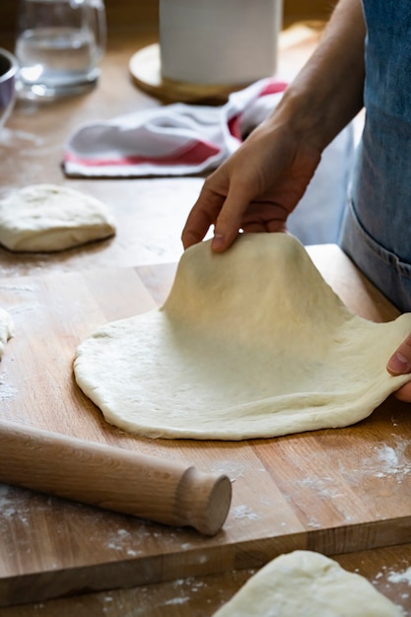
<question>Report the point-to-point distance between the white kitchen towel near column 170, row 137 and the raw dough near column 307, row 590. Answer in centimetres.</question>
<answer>100</answer>
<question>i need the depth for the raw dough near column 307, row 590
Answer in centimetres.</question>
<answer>120</answer>
